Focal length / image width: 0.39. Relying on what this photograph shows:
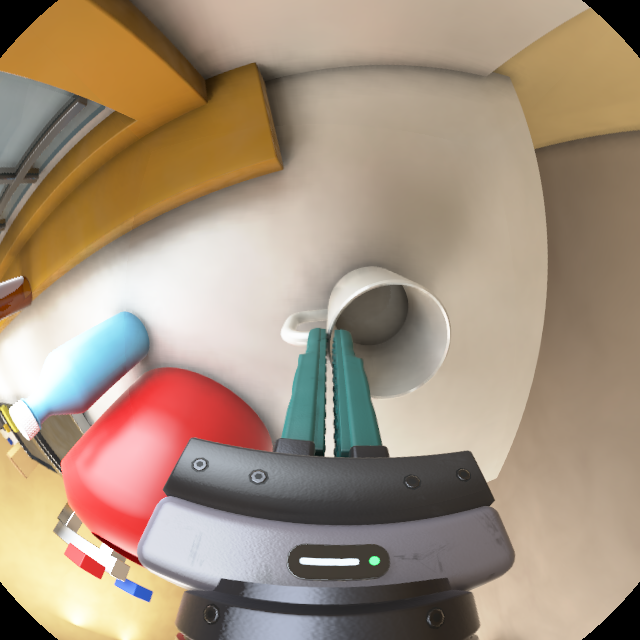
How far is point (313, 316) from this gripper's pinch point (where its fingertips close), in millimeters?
64

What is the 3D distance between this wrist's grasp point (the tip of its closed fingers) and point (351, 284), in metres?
0.04

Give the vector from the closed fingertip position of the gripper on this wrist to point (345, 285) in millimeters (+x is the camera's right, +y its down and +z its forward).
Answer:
(14, -41, 27)

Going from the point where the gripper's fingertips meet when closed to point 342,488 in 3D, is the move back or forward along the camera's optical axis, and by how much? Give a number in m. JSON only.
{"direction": "back", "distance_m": 0.120}

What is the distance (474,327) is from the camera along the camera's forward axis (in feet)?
0.86

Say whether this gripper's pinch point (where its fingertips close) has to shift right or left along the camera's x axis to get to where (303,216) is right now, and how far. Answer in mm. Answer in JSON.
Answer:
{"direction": "left", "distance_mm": 22}

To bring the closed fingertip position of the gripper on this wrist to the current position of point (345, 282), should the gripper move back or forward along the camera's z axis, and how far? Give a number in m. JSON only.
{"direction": "forward", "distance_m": 0.038}

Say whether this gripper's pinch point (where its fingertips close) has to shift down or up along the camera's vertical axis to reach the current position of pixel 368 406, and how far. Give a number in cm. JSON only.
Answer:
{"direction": "down", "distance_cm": 2.0}

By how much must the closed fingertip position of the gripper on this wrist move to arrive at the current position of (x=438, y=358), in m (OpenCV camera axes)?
(0.082, 0.015, 0.003)

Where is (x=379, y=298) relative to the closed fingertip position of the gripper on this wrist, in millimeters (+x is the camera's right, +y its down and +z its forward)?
(53, -35, 76)

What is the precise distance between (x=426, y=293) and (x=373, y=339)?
114 millimetres

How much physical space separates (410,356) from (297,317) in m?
0.11

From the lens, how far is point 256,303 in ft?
0.83

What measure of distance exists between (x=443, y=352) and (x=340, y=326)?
4.49 inches

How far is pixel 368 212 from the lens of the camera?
222 millimetres

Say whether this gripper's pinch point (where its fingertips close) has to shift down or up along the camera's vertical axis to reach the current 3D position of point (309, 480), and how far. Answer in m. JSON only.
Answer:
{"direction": "down", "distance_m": 0.024}

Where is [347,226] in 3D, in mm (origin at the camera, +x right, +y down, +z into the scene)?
(26, -90, 227)

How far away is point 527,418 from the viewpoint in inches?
28.23

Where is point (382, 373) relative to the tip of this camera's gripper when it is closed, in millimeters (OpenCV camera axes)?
(47, 32, 39)

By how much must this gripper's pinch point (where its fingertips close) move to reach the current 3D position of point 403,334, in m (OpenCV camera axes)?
(0.078, 0.001, 0.074)
